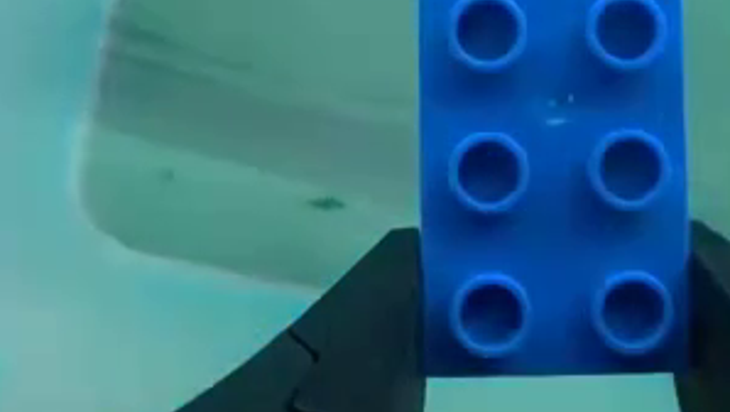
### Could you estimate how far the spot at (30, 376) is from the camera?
about 183 millimeters

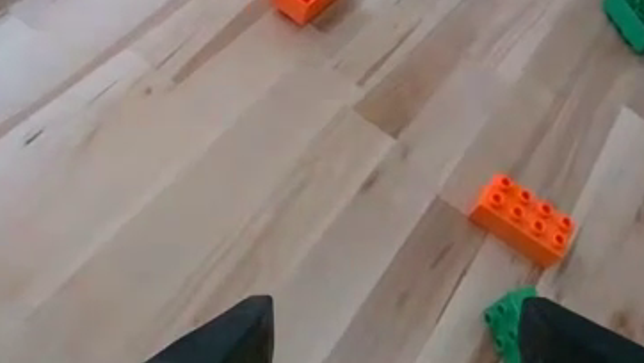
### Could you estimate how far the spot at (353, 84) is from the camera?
about 415 millimeters

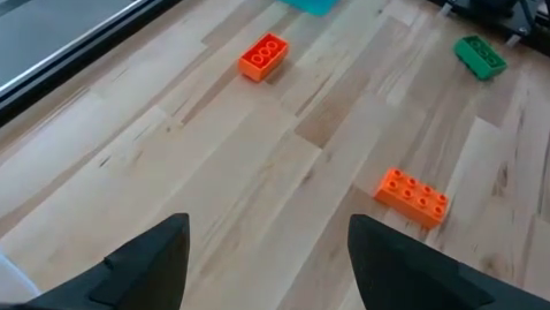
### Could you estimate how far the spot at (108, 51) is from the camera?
about 426 millimeters

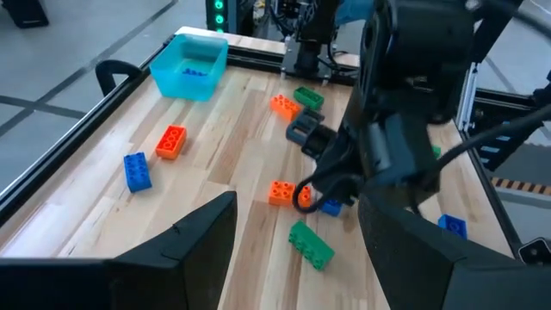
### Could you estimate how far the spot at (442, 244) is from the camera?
about 66 millimeters

